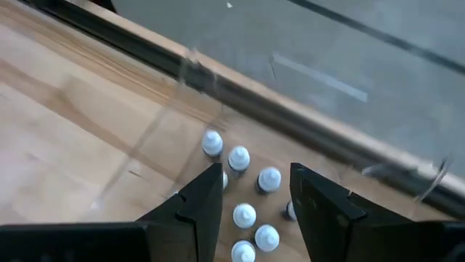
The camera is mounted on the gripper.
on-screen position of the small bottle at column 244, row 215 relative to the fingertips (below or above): below
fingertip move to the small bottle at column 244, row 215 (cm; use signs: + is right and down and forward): -0.5, 6.7, 4.9
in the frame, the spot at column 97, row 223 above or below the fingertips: below
